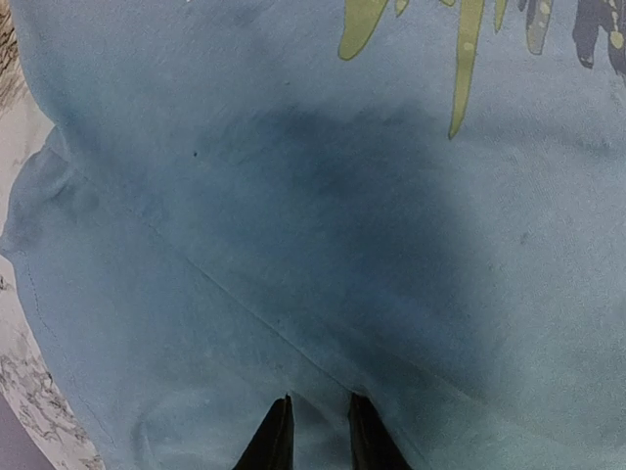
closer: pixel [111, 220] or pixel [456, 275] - Pixel [456, 275]
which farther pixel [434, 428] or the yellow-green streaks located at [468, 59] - Pixel [434, 428]
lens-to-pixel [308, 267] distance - 85 mm
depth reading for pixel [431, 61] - 63 mm
